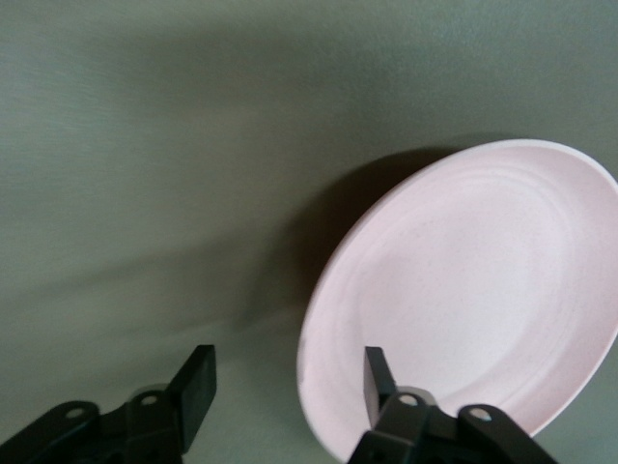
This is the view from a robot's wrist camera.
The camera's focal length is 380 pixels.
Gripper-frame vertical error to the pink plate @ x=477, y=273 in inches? up by 1.5 in
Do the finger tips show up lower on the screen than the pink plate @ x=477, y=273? yep
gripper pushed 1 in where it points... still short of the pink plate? yep
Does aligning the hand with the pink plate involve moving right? yep
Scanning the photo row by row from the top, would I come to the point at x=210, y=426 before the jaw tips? nope
